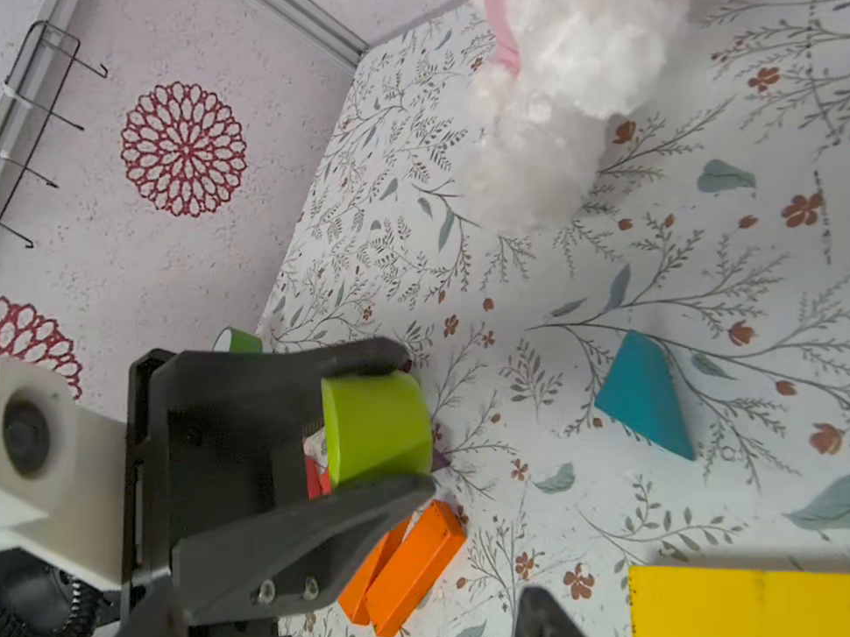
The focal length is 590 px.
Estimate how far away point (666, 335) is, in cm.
31.3
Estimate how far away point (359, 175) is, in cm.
70.0
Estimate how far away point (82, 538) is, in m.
0.171
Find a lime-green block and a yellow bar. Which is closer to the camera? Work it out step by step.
Lime-green block: pixel (376, 414), depth ≈ 17.5 cm
Yellow bar: pixel (814, 621), depth ≈ 21.0 cm
Compare the depths: 17.5 < 21.0
Closer: lime-green block
